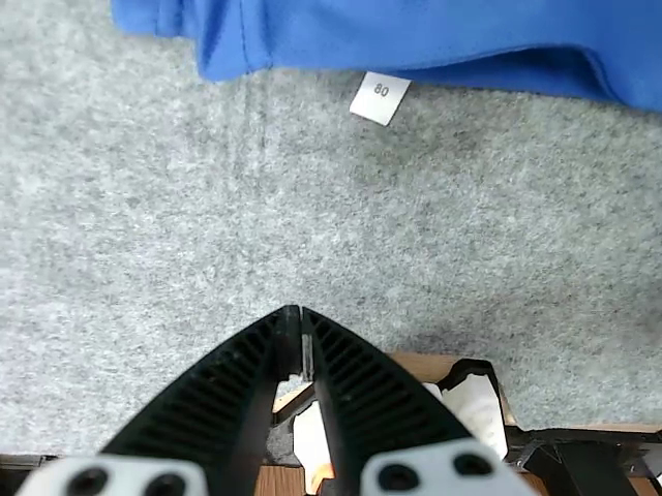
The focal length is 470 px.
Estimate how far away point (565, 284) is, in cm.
20.0
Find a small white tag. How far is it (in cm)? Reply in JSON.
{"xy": [378, 98], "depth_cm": 15.0}
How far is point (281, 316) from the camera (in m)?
0.128
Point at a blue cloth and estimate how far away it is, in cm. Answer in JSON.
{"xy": [592, 49], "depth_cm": 12.9}
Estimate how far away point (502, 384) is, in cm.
23.1
